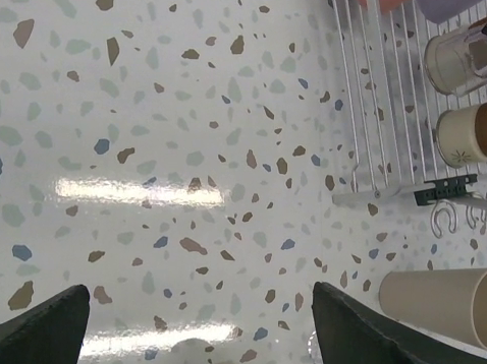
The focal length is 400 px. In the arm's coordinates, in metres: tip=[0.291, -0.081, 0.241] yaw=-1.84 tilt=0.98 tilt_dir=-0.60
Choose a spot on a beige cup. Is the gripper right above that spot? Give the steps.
Beige cup: at (469, 306)
Going straight down, the gripper lands at: (98, 264)
Offset right in the picture: about 0.338 m
Offset up in the picture: about -0.045 m
Picture right, in the arm's axes = (cos(yaw), sin(yaw)) = (cos(-1.84), sin(-1.84)) = (-0.266, -0.964)
Picture up, in the arm's axes = (-sin(yaw), cos(yaw)) = (0.964, -0.266)
Move = offset right * picture right + offset up * picture up = 0.338 * (-0.266, -0.964) + (-0.045) * (0.964, -0.266) = (-0.133, -0.314) m
New position = tip + move = (0.291, -0.081) + (-0.133, -0.314) = (0.158, -0.395) m
Length of the move = sqrt((-0.133)^2 + (-0.314)^2) = 0.341 m
Lined up (within 0.02 m)? 0.341 >= 0.02, so no
